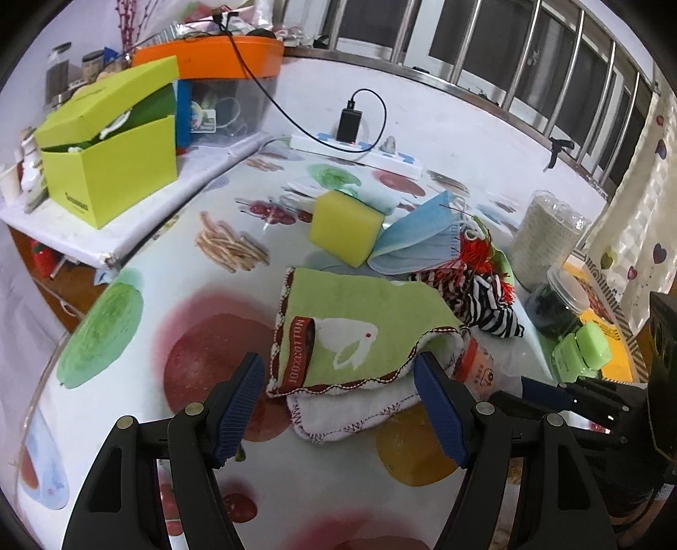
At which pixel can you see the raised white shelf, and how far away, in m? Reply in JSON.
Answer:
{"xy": [126, 228], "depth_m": 0.209}

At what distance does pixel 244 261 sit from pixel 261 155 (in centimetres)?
26.8

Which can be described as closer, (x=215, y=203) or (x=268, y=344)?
(x=268, y=344)

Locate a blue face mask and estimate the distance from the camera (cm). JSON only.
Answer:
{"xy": [418, 236], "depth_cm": 20.4}

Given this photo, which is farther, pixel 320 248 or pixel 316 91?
pixel 316 91

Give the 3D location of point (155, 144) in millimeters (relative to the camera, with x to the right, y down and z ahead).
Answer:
(-220, -174, 223)

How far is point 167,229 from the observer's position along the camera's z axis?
20.0 centimetres

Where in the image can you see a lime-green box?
(112, 178)

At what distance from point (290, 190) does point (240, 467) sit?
0.927 feet

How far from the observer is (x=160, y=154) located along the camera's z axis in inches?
9.43

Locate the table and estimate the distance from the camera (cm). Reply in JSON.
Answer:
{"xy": [177, 270], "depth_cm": 17.0}

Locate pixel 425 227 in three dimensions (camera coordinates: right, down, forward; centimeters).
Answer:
(7.3, -4.9, 20.3)

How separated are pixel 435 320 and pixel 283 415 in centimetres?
9.7

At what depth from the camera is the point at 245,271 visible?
0.190m

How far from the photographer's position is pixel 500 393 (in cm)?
13.5

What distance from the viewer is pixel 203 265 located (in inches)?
7.13

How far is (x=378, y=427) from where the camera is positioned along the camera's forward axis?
0.136 meters

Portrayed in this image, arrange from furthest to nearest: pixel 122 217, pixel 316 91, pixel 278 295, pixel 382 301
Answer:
1. pixel 316 91
2. pixel 122 217
3. pixel 278 295
4. pixel 382 301

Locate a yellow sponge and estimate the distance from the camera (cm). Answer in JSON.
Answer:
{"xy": [345, 228], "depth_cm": 21.6}

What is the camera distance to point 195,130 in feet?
1.240

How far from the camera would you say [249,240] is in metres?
0.215

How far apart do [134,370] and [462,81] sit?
734 millimetres

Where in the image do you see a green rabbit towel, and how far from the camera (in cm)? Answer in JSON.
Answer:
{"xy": [360, 325], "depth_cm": 14.8}
